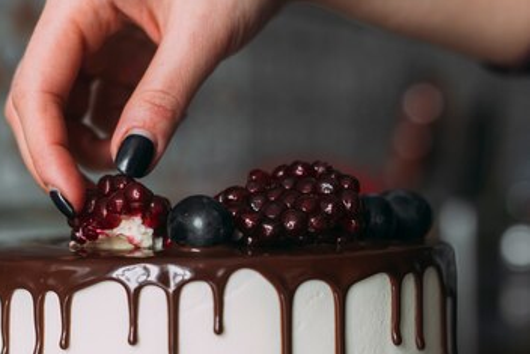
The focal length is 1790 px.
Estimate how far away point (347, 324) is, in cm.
57.6
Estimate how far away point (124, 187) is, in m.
0.60
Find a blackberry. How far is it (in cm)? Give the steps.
Pixel: (295, 205)
Opposite edges: (226, 208), (360, 204)
Span in the image = sqrt((360 - 226)^2 + (208 - 204)^2) = 134 px
True span: about 4.5 cm
Distance = focal length * true span / span in the image = 1790 * 4.5 / 134 = 60.1 cm
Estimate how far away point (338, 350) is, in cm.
57.5
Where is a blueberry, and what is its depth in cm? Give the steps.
Pixel: (199, 222)
Opposite edges: (167, 220), (232, 225)
Span in the image = sqrt((232 - 167)^2 + (225 - 220)^2) = 65 px
True span: about 2.1 cm
Distance = focal length * true span / span in the image = 1790 * 2.1 / 65 = 57.8 cm
